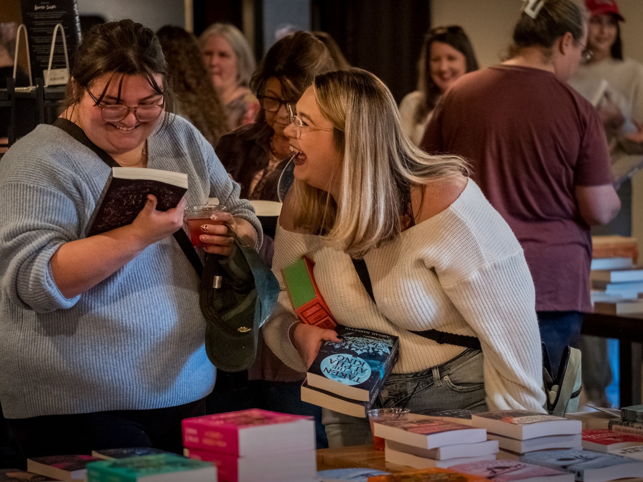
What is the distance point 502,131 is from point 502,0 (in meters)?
8.71

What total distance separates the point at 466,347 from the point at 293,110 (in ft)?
2.37

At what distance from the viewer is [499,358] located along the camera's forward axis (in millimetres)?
4706

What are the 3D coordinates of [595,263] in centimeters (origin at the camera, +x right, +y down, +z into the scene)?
(109, 9, 857)

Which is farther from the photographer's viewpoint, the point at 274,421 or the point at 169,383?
the point at 169,383

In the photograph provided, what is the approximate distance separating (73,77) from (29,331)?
1.75 feet

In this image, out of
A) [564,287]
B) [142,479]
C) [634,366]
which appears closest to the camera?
[142,479]

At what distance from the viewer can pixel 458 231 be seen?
474cm

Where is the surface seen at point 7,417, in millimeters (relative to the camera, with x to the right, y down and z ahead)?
(-654, 367, 4500)

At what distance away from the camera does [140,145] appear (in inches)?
183

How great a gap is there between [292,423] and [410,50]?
1283 centimetres

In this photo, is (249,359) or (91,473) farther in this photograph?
(249,359)

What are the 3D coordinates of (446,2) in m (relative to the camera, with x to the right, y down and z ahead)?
(0.94, -1.79, 16.22)

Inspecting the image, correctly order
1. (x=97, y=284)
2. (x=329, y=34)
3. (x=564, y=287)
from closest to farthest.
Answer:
(x=97, y=284) < (x=564, y=287) < (x=329, y=34)

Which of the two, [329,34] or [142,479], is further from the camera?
[329,34]

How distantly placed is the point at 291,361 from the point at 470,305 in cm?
75

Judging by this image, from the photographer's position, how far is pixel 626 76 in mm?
11748

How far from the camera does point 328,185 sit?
498 centimetres

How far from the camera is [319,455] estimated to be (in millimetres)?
4445

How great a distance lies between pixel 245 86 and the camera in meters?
11.2

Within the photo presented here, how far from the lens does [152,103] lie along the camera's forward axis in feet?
14.5

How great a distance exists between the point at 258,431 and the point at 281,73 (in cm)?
318

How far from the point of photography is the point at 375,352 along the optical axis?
15.5ft
